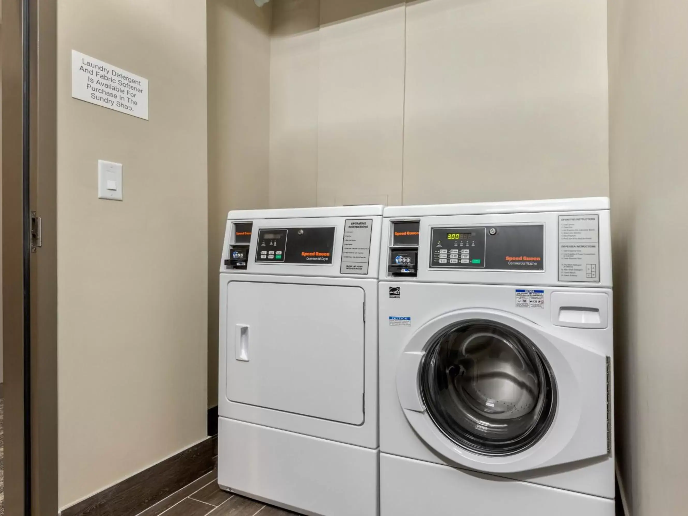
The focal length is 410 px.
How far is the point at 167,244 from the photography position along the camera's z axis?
1614mm

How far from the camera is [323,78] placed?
236cm

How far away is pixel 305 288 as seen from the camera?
4.79 feet

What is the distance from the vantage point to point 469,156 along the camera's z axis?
1990 mm

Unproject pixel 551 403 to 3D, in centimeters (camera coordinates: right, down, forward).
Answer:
(57, 40, 112)

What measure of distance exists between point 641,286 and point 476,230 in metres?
0.45

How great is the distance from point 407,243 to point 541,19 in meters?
1.33

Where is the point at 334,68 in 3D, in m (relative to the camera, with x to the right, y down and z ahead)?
(-0.05, -1.07, 2.33)

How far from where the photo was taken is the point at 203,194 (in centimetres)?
178

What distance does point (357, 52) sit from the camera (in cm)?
225

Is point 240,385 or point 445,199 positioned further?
point 445,199

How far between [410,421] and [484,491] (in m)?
0.28

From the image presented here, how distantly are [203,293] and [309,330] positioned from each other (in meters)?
0.59

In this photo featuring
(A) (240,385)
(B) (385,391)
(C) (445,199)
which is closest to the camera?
(B) (385,391)

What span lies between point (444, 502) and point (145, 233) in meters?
1.36

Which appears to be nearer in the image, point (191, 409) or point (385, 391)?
point (385, 391)

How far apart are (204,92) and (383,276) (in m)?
1.15

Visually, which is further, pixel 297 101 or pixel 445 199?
pixel 297 101

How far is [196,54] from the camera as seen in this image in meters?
1.75

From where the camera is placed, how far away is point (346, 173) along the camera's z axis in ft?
7.53

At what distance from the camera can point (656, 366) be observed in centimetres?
88

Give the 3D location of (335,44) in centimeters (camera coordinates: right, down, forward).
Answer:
(-5, -121, 232)

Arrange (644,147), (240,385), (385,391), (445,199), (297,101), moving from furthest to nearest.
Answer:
(297,101) → (445,199) → (240,385) → (385,391) → (644,147)
